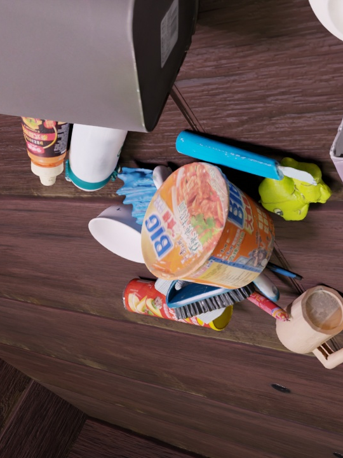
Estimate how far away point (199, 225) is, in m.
0.680
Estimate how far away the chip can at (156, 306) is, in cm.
111.0
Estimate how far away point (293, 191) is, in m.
0.678
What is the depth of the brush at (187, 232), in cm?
85.9
